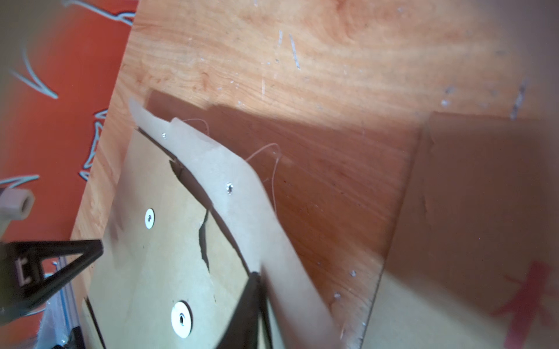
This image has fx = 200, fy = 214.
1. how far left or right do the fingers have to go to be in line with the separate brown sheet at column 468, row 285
96 mm right
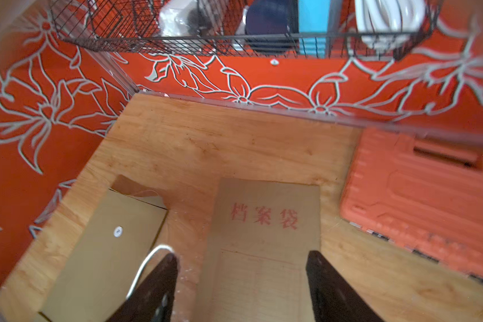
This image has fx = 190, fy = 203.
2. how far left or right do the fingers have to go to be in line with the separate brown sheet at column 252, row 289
19 mm right
